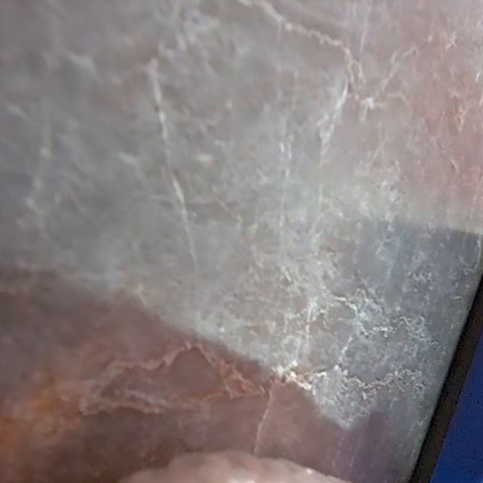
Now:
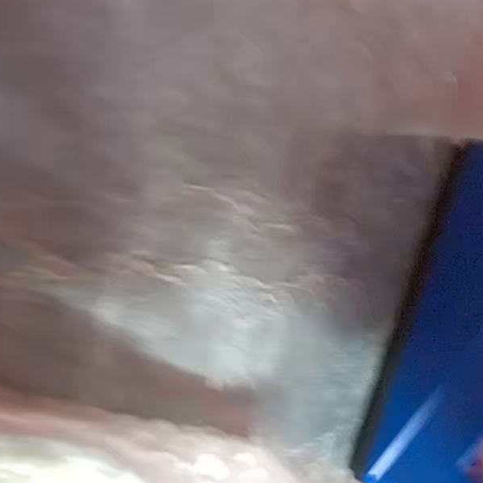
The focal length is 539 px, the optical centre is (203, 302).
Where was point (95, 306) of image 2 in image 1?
[258, 419]
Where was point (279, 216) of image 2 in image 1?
[384, 320]
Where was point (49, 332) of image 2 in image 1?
[222, 449]
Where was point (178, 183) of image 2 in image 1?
[329, 296]
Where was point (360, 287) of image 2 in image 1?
[421, 379]
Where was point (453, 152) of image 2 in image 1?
out of view
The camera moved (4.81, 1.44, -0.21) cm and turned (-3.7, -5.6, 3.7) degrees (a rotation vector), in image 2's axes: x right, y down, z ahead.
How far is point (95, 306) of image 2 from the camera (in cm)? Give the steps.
Same point in image 1: (258, 419)
Lens distortion: small, but non-square pixels can throw off triangulation
Estimated depth: about 11.9 cm
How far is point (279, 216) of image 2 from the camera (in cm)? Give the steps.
Same point in image 1: (384, 320)
Lens distortion: small, but non-square pixels can throw off triangulation
Estimated depth: about 16.1 cm
